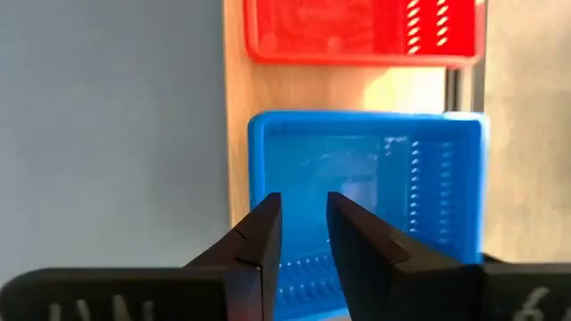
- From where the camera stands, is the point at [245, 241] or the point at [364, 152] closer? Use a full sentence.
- Of the point at [364, 152] and the point at [245, 241], the one nearer the lens is the point at [245, 241].
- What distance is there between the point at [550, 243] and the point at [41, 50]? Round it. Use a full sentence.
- The real-world distance between the point at [550, 243] and the point at [41, 50] is approximately 2.08 meters.
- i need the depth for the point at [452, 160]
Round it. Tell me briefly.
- The point at [452, 160] is at a depth of 0.20 meters.
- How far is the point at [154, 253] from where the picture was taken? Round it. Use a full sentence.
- The estimated depth of the point at [154, 253] from the camera is 0.24 meters.
